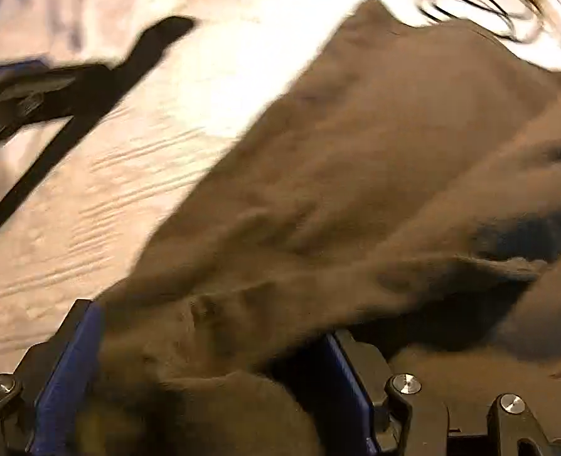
(1) Point (294, 346) is how far from the camera? Use centimeters. Answer in JSON.
Solution: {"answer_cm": 11}
(2) Find the depth of point (51, 300). Use centimeters. Answer in JSON.
Solution: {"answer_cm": 16}
(3) What depth would a depth sensor at the camera report for point (272, 287)? Use centimeters. Answer in JSON.
Solution: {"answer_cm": 12}
(4) What's the length of the vector from point (272, 287) to point (406, 186)? Use centimeters. Answer in JSON.
Solution: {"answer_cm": 8}
(5) Between point (318, 223) and point (294, 346), how far is it? Use centimeters. Answer in JSON.
Solution: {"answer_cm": 6}
(6) If you stretched a string from point (352, 243) straight to point (2, 321), how long would it be? Use centimeters. Answer in JSON.
Solution: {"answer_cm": 17}
(7) Checking: how far is point (318, 223) from my camera right now? Use centimeters. Answer in JSON.
Solution: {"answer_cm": 15}
(8) depth from camera for point (2, 321)
Use centimeters. Answer in JSON.
Solution: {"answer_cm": 15}
